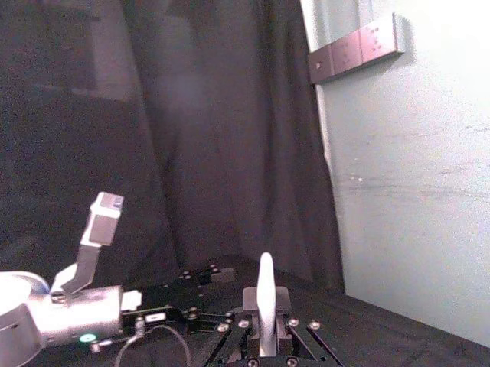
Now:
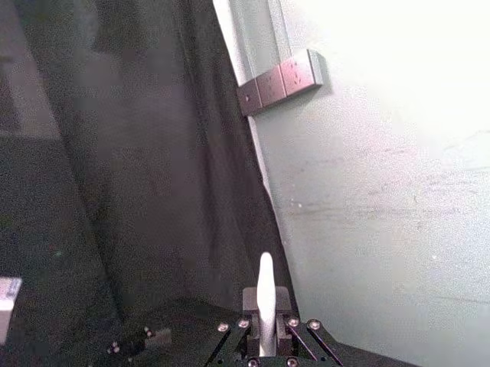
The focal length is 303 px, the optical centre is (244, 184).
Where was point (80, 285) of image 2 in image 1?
[146, 229]
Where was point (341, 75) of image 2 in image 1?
[426, 42]
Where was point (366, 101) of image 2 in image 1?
[452, 72]
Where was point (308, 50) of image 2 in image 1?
[394, 13]
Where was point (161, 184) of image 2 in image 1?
[224, 145]
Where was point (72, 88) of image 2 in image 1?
[152, 46]
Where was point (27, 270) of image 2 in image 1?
hidden
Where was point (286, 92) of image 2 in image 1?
[362, 60]
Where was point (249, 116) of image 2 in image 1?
[318, 84]
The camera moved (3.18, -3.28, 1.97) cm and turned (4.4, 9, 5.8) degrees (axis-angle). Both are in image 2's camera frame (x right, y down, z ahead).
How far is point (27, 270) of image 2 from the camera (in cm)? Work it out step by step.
Same point in image 1: hidden, so can't triangulate
Depth by eye ≈ 65.9 cm
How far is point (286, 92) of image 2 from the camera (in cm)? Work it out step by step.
Same point in image 1: (362, 60)
Lens distortion: small
Corrected for the turn = (362, 60) rotated by (-4.4, -9, -5.8) degrees = (297, 83)
Shift in x = 297 − 286 = 11 px
Pixels from centre = 297 − 244 = 53 px
Depth = (focal length × move right − pixels from centre × move ahead) ÷ shift = (303 × 3.18 − 53 × 1.97) ÷ 11 = (963.54 − 104.41) ÷ 11 = 859.13 ÷ 11 = 78.1 cm
